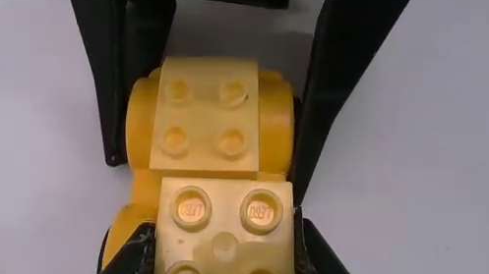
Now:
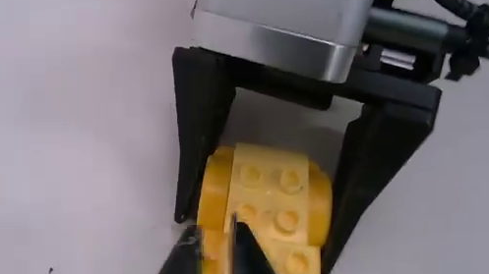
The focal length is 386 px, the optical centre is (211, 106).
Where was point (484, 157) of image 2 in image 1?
[487, 36]
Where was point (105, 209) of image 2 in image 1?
[35, 166]
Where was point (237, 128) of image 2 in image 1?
[184, 48]
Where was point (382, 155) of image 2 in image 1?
[346, 34]
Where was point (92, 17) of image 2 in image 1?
out of view
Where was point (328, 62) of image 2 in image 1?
moved
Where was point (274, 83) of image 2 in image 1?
out of view
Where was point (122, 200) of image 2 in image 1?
[54, 153]
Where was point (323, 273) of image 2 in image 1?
[297, 200]
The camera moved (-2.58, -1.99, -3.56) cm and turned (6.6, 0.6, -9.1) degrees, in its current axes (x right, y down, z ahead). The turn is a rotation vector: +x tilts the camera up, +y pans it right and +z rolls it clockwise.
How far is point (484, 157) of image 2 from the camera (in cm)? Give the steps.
Match in image 1: (487, 36)
Lens distortion: small
Corrected for the turn = (487, 36) rotated by (-6.6, -0.6, 9.1) degrees = (483, 125)
Parallax in y = 125 - 157 = -32 px
Pixels from centre = 125 - 106 = 19 px
Depth = (focal length × move down - pixels from centre × move ahead) / parallax = (386 × (-1.99) - 19 × (-3.56)) / (-32) = (-768.14 - (-67.64)) / (-32) = -700.5 / (-32) = 21.9 cm
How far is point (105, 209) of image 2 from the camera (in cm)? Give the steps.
Match in image 1: (35, 166)
Lens distortion: small
Corrected for the turn = (35, 166) rotated by (-6.6, -0.6, 9.1) degrees = (15, 183)
Parallax in x = 15 - 105 = -90 px
Pixels from centre = 15 - 211 = -196 px
Depth = (focal length × move right - pixels from centre × move ahead) / parallax = (386 × (-2.58) - (-196) × (-3.56)) / (-90) = (-995.88 - 697.76) / (-90) = -1693.64 / (-90) = 18.8 cm
